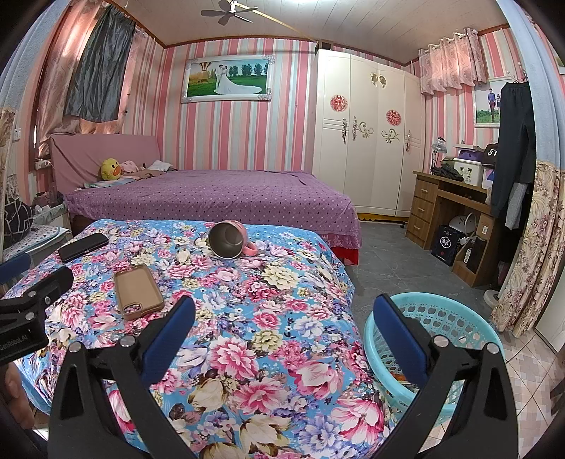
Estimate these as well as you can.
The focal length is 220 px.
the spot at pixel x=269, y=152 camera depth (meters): 2.93
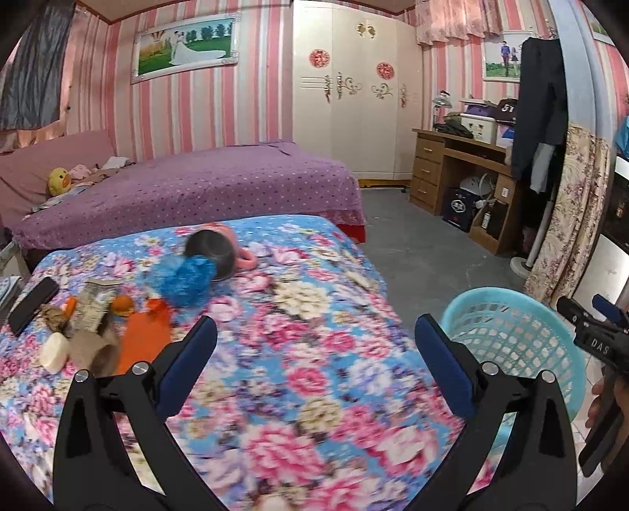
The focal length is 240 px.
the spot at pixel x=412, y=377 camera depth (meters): 0.19
